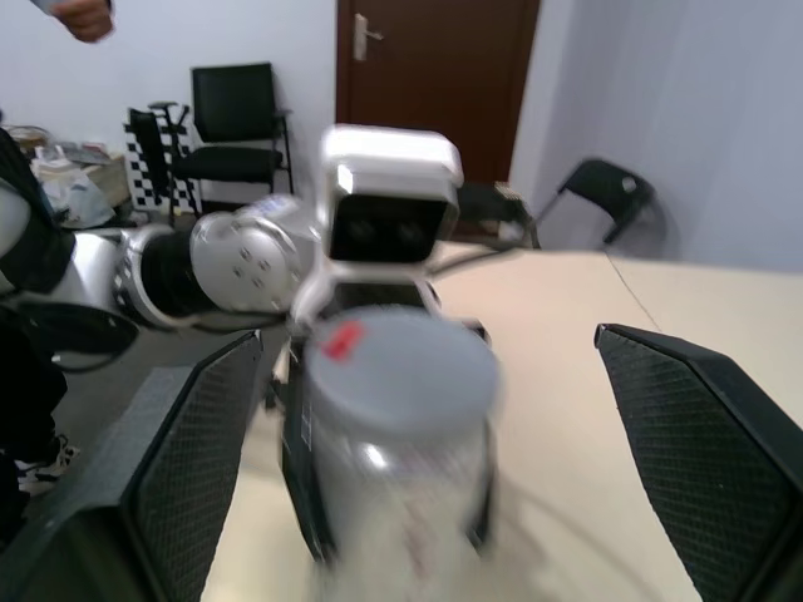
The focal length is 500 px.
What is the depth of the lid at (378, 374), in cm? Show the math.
Actual size ~ 4.3 cm
Endpoints: (305, 374), (497, 374)
Size in the image = 497 - 305 = 192 px
Depth = focal length * actual size / size in the image = 500 * 4.3 / 192 = 11.2 cm
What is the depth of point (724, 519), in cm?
6.5
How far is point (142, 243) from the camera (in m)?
0.29
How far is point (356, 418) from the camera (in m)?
0.10
